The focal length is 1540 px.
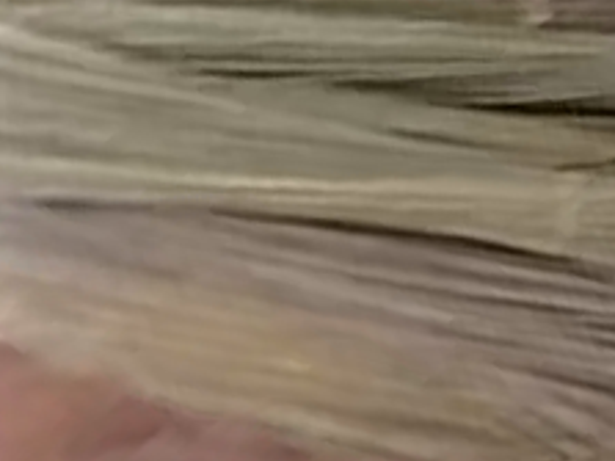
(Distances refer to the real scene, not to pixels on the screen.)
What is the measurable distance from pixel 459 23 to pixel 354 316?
0.206 metres

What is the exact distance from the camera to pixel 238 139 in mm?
849

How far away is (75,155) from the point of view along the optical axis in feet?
2.806

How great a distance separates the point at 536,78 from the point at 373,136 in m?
0.104

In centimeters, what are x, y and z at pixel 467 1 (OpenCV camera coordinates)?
(9.9, -14.2, 94.8)

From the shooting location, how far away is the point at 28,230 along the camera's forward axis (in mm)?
878

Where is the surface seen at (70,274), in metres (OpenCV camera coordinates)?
(-0.131, 0.025, 0.877)

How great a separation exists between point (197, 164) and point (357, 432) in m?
0.174

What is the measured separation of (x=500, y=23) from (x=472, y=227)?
16.1 cm

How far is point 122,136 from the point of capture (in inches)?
33.60

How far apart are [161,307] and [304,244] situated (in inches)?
3.34

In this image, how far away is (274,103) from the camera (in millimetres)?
863

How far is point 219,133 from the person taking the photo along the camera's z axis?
2.795 ft

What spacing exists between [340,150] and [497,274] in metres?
0.115

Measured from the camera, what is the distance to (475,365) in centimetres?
78.1

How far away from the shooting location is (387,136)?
0.854 metres

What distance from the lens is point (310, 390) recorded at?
799 mm

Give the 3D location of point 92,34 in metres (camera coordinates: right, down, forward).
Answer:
(-0.122, -0.112, 0.896)
